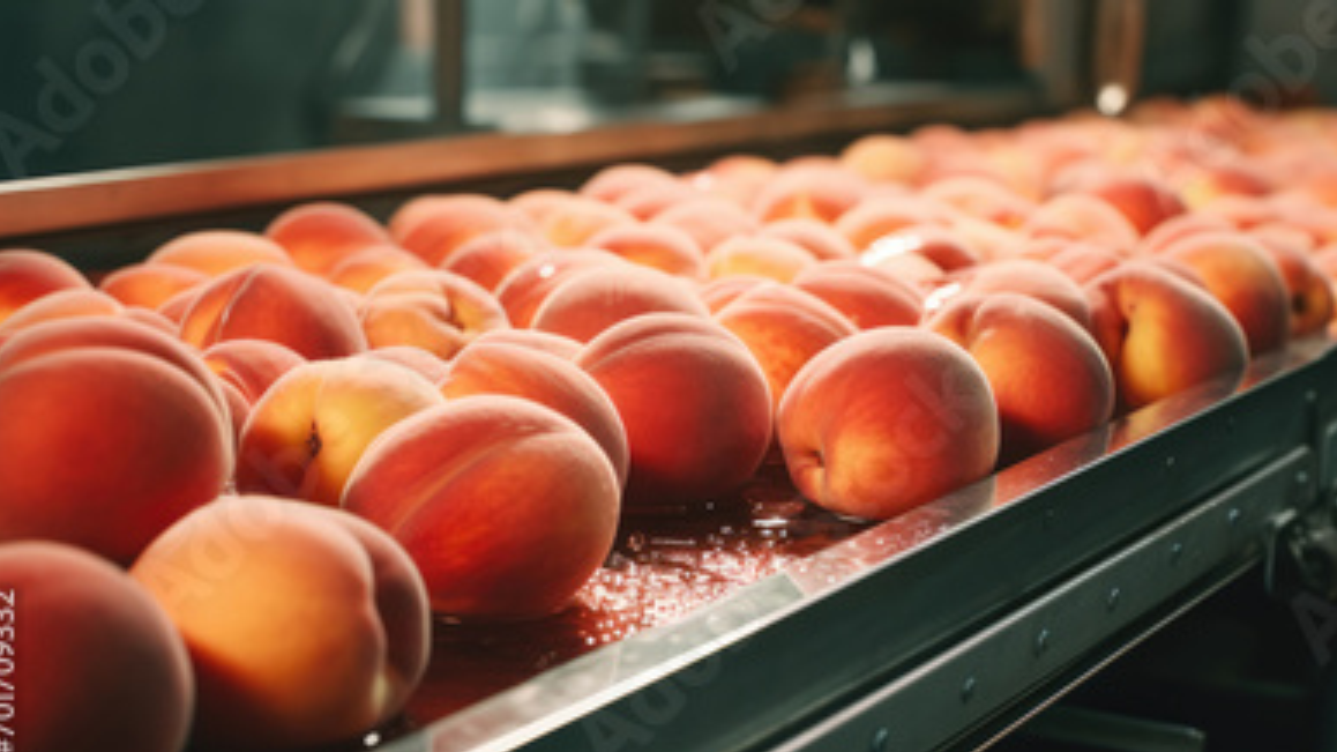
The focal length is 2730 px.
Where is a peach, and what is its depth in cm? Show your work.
Position in the image: (289, 622)
Endpoints: (161, 538), (406, 698)
Size in pixels = sqrt((406 - 161)**2 + (698 - 538)**2) = 293 px
Real size ~ 7.2 cm
Depth = focal length * real size / size in pixels = 2730 * 7.2 / 293 = 67.1 cm
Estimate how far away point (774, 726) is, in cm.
75.7
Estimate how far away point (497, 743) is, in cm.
65.2
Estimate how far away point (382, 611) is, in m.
0.696
